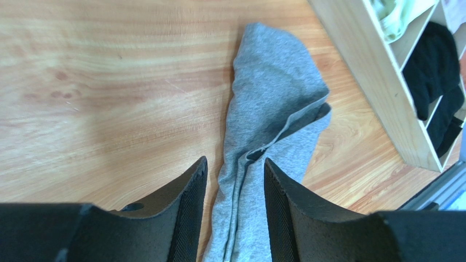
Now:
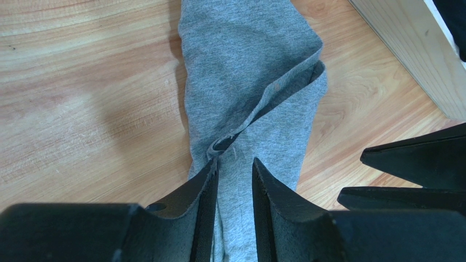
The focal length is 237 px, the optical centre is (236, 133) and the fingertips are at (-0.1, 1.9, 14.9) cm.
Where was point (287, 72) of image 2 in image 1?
[304, 107]
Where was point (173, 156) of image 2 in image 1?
[208, 159]
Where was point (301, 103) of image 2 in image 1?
[313, 131]
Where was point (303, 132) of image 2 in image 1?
[308, 154]
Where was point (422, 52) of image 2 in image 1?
[391, 108]
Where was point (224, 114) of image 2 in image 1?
[255, 131]
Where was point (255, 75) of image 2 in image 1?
[279, 106]
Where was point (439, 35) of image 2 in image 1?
[404, 98]
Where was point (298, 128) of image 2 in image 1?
[306, 151]
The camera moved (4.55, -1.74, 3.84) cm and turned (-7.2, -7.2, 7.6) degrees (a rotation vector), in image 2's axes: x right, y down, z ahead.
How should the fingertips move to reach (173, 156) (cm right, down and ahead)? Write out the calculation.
Match in image 1: (208, 159)
Lens distortion: small
Without the rotation = (208, 159) rotated by (7.2, 7.2, -7.6) degrees = (240, 131)
Disparity in x = 240 - 173 = 67 px
Pixels from centre = 240 - 236 = 4 px
Depth = (focal length * move right - pixels from centre * move ahead) / disparity = (237 * 4.55 - 4 * 3.84) / 67 = (1078.35 - 15.36) / 67 = 1062.99 / 67 = 15.9 cm
Right of the camera = (x - centre x) * depth / focal length = (173 - 236) * 15.9 / 237 = -4.2 cm
Down from the camera = (y - centre y) * depth / focal length = (156 - 133) * 15.9 / 237 = 1.5 cm
From the fingertips = (right, down, depth) - fingertips = (-4.2, 1.5, 15.9) - (-0.1, 1.9, 14.9) = (-4.1, -0.4, 1.0) cm
Between the fingers? maybe
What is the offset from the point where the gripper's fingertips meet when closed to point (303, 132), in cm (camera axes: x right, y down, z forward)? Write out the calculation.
Match in image 1: (308, 154)
Lens distortion: small
Without the rotation = (308, 154) rotated by (7.2, 7.2, -7.6) degrees = (342, 112)
Disparity in x = 342 - 303 = 39 px
Pixels from centre = 342 - 236 = 106 px
Depth = (focal length * move right - pixels from centre * move ahead) / disparity = (237 * 4.55 - 106 * 3.84) / 39 = (1078.35 - 407.04) / 39 = 671.31 / 39 = 17.2 cm
Right of the camera = (x - centre x) * depth / focal length = (303 - 236) * 17.2 / 237 = 4.9 cm
Down from the camera = (y - centre y) * depth / focal length = (132 - 133) * 17.2 / 237 = -0.1 cm
From the fingertips = (right, down, depth) - fingertips = (4.9, -0.1, 17.2) - (-0.1, 1.9, 14.9) = (5.0, -2.0, 2.3) cm
Between the fingers? no
